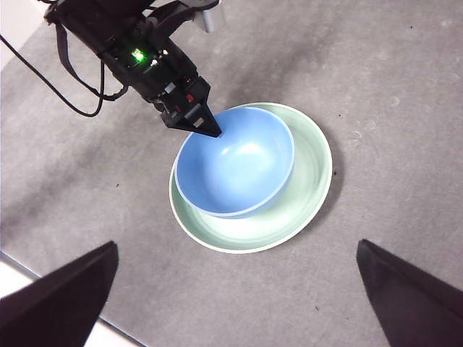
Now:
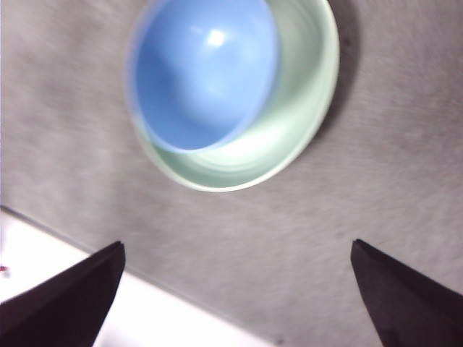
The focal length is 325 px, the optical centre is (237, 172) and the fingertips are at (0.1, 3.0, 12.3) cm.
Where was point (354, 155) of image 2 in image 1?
[334, 248]
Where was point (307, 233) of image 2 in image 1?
[289, 304]
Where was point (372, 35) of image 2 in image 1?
[352, 173]
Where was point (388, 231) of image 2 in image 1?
[354, 310]
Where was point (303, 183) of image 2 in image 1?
[292, 263]
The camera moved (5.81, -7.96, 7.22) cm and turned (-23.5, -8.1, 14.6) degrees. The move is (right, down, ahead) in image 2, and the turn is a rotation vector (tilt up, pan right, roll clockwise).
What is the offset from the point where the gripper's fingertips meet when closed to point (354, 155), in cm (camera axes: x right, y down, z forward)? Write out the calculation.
Same point in image 1: (334, 248)
Lens distortion: small
Without the rotation = (334, 248) rotated by (23.5, 8.1, -14.6) degrees = (387, 79)
Parallax in y = 79 − 155 = -76 px
Pixels from centre = 79 − 172 = -93 px
Depth = (focal length × move down − pixels from centre × move ahead) ÷ parallax = (325 × (-7.96) − (-93) × 7.22) ÷ (-76) = (-2587 − (-671.46)) ÷ (-76) = -1915.54 ÷ (-76) = 25.2 cm
Right of the camera = (x − centre x) × depth ÷ focal length = (354 − 237) × 25.2 ÷ 325 = 9.1 cm
Down from the camera = (y − centre y) × depth ÷ focal length = (155 − 172) × 25.2 ÷ 325 = -1.3 cm
From the fingertips = (right, down, depth) − fingertips = (9.1, -1.3, 25.2) − (0.1, 3.0, 12.3) = (9.0, -4.3, 12.9) cm
Would the fingertips close on that exact spot? no
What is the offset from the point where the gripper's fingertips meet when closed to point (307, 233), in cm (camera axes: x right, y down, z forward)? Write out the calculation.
Same point in image 1: (289, 304)
Lens distortion: small
Without the rotation = (289, 304) rotated by (23.5, 8.1, -14.6) degrees = (347, 145)
Parallax in y = 145 − 233 = -88 px
Pixels from centre = 145 − 172 = -27 px
Depth = (focal length × move down − pixels from centre × move ahead) ÷ parallax = (325 × (-7.96) − (-27) × 7.22) ÷ (-88) = (-2587 − (-194.94)) ÷ (-88) = -2392.06 ÷ (-88) = 27.2 cm
Right of the camera = (x − centre x) × depth ÷ focal length = (307 − 237) × 27.2 ÷ 325 = 5.9 cm
Down from the camera = (y − centre y) × depth ÷ focal length = (233 − 172) × 27.2 ÷ 325 = 5.1 cm
From the fingertips = (right, down, depth) − fingertips = (5.9, 5.1, 27.2) − (0.1, 3.0, 12.3) = (5.8, 2.1, 14.9) cm
Would the fingertips close on that exact spot? no
